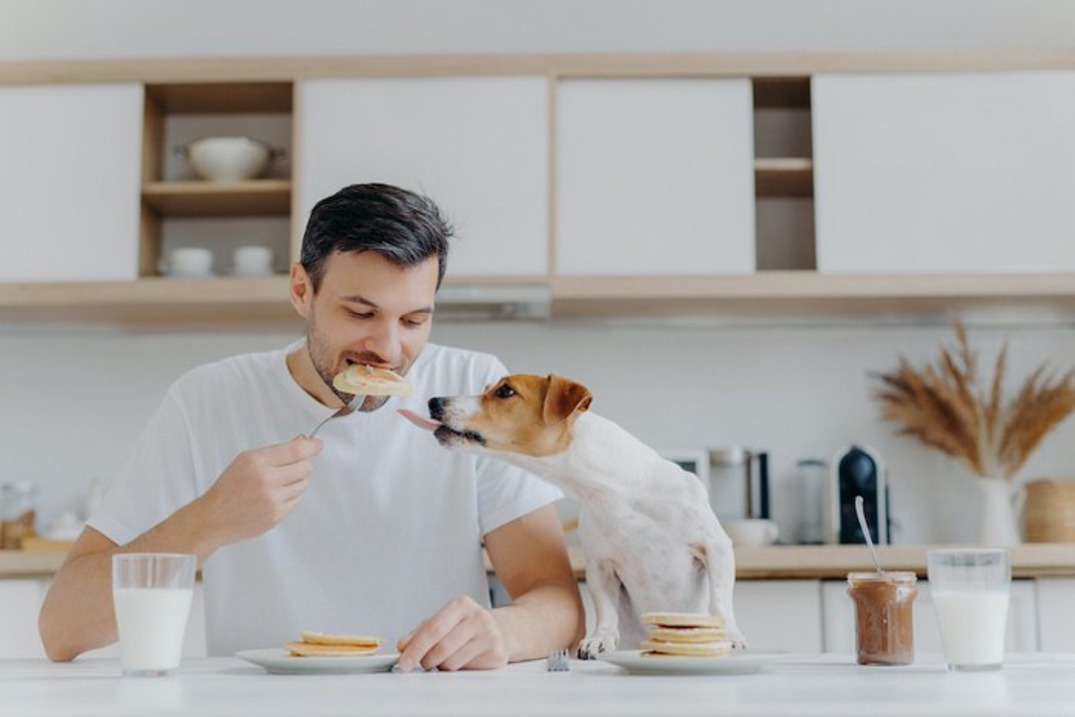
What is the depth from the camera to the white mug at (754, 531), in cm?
333.6
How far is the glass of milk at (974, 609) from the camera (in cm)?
130.0
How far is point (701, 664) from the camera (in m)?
1.220
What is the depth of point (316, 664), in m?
1.257
